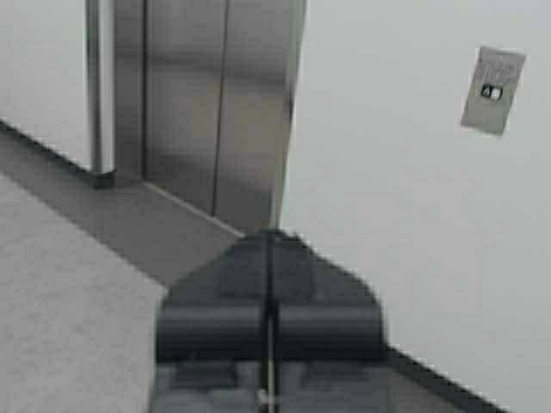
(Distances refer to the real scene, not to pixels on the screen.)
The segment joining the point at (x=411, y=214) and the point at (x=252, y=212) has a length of 0.9 m.
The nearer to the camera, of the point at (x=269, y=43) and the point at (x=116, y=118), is the point at (x=269, y=43).
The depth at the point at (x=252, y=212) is 2.3 m.
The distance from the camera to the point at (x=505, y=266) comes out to 1.4 m.
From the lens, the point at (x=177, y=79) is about 2.3 m away.
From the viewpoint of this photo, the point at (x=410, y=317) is 1.7 m away.
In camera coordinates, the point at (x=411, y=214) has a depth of 1.6 m.
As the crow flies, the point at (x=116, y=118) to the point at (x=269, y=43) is 0.9 m.
